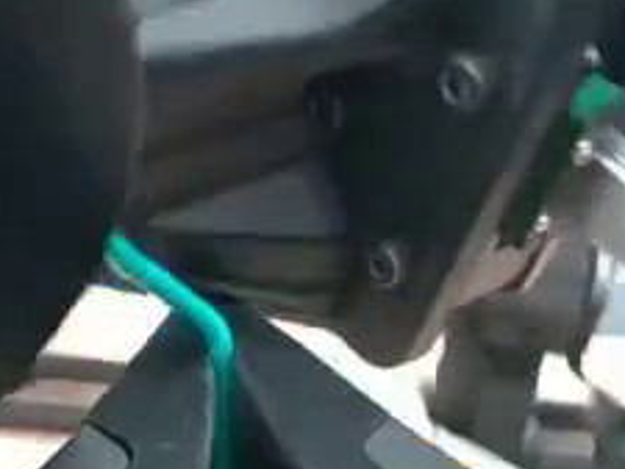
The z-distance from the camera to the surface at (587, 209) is 10.2cm.
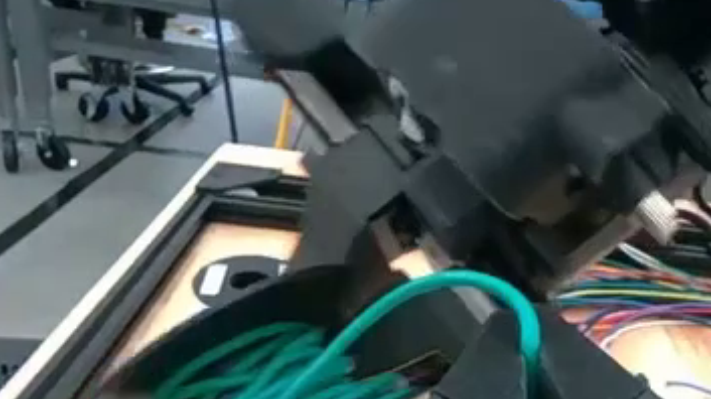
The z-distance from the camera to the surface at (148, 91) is 317.5cm.
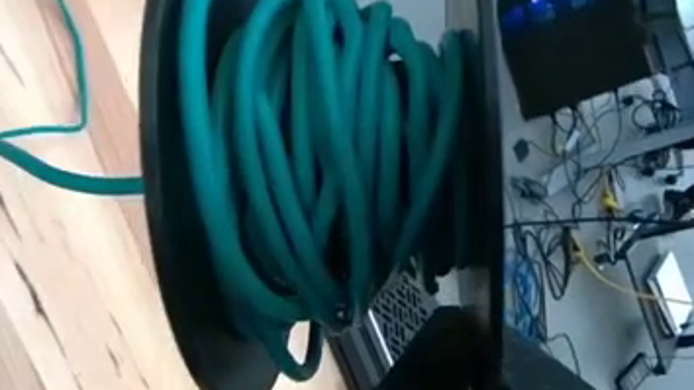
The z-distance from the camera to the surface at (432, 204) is 9.1cm.
